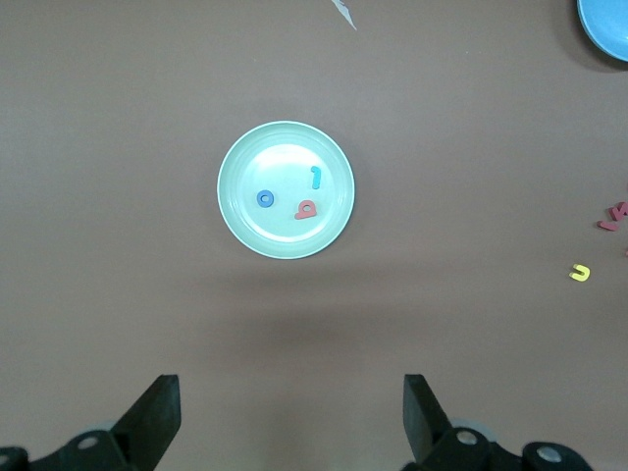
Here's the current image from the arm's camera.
**How far would I have to move to get from the surface at <367, 134> to the surface at <16, 101> in a straight line in millimeters? Digits only.**
522

**Given the surface at <471, 72> and the surface at <69, 434>, return the one closer to the camera.**
surface at <471, 72>

**What's the distance from my viewpoint to the surface at <367, 134> in millimeters? Digits only.**
559

**need distance the surface at <82, 146> to the surface at <471, 72>
[millimeters] Digits only.**
584

**Estimate the camera's range to the surface at <16, 101>. [millimeters] Digits only.**
558

**From where this photo was taken, how far away is the surface at <427, 245> in millimeters? Digits only.**
583

